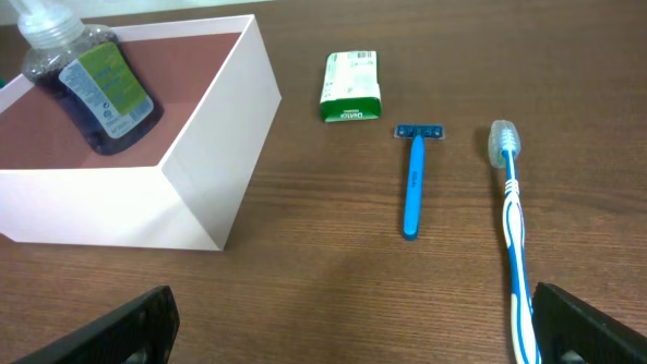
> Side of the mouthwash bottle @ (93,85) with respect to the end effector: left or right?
Should be left.
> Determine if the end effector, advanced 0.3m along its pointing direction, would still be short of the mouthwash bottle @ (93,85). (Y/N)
N
